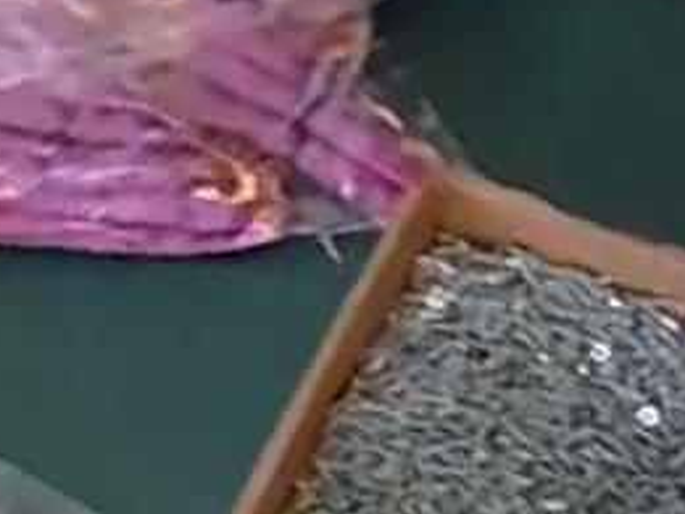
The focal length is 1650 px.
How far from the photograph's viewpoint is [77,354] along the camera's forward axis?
0.589 m

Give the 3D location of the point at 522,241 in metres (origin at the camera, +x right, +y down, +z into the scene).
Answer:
(0.057, -0.005, 0.520)

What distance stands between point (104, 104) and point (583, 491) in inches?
7.72

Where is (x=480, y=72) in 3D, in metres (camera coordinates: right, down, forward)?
(0.061, -0.081, 0.725)

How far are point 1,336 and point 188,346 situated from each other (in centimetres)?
6.9

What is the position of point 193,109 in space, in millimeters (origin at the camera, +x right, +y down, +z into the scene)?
(-49, -48, 546)

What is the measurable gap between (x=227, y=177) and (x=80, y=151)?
48mm

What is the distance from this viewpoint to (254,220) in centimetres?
55.5

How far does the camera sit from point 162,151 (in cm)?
53.8

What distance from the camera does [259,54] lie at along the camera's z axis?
0.548 m

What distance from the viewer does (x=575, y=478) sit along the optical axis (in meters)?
0.496

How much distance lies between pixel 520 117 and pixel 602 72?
6.1 cm

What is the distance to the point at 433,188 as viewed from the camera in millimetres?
521

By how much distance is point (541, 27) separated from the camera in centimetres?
67.9

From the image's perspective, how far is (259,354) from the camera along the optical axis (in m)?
0.574

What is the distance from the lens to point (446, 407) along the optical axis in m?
0.500
